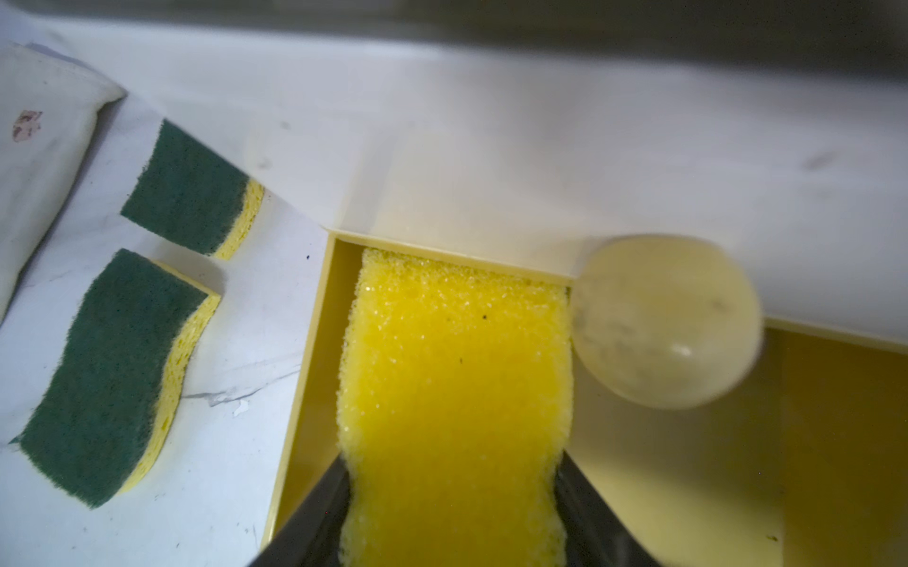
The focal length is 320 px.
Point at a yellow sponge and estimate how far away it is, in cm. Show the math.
Location: (455, 396)
Opposite edges: (337, 407), (571, 412)
Span in the image = sqrt((571 - 337)^2 + (412 - 407)^2) = 234 px
Real span: about 6.3 cm
Depth = focal length * real span / span in the image = 320 * 6.3 / 234 = 8.6 cm
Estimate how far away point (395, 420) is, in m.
0.08
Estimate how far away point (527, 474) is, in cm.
7.7
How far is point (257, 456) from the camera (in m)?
0.17
